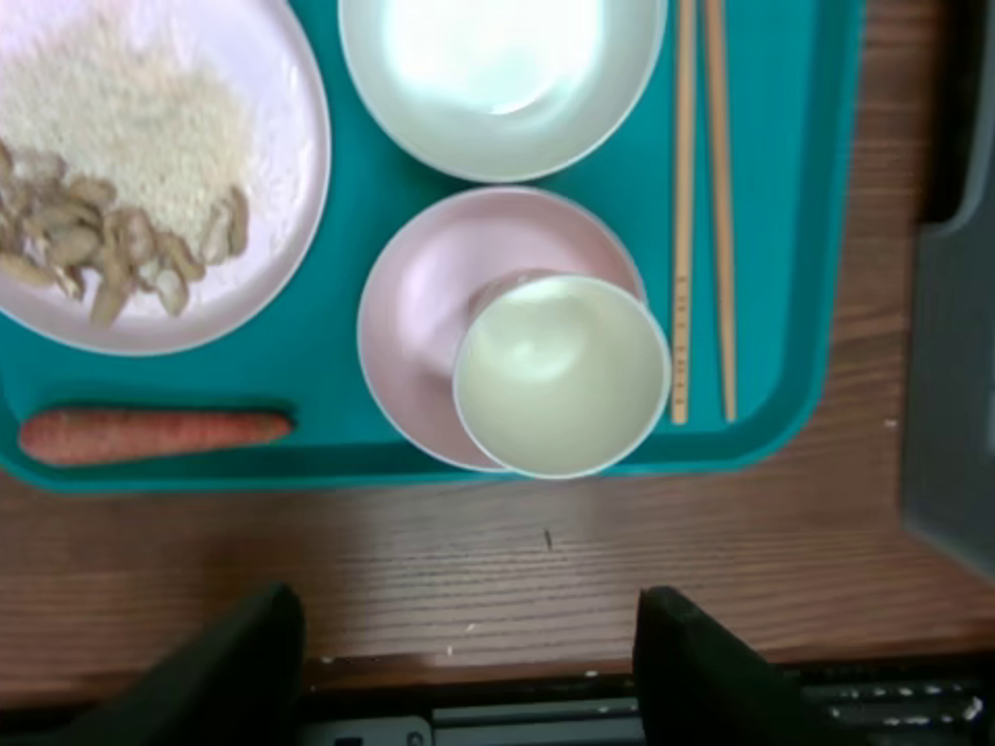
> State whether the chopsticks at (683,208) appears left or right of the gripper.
Right, judging by the image.
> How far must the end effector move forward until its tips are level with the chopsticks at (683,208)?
Something like 0.238 m.
